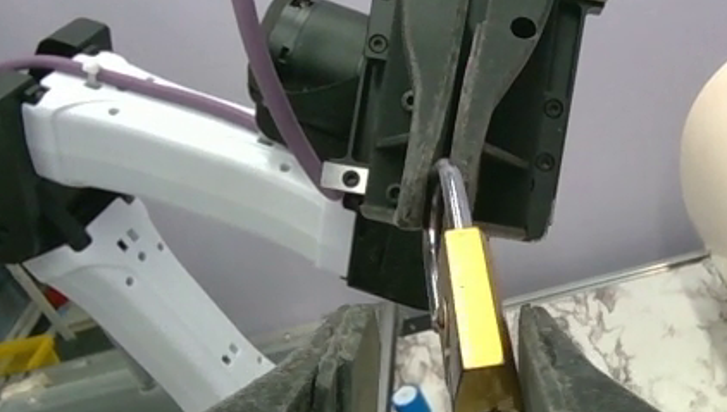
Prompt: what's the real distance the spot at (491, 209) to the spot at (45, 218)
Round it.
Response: 30 cm

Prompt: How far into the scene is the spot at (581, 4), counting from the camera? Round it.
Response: 25 cm

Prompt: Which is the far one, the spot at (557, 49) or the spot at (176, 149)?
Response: The spot at (176, 149)

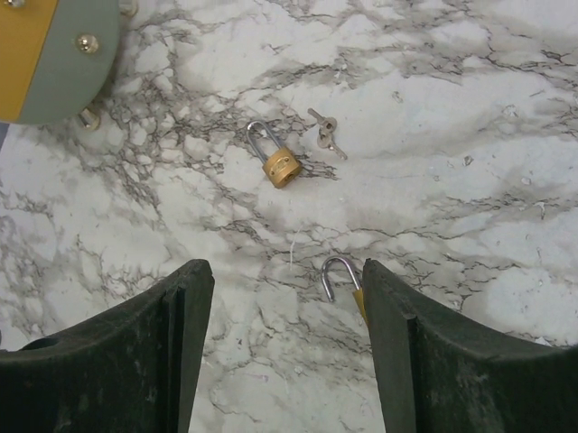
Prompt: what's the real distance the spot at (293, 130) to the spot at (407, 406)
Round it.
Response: 31 cm

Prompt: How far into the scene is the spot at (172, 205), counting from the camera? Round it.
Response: 42 cm

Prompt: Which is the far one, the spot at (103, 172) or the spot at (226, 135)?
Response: The spot at (103, 172)

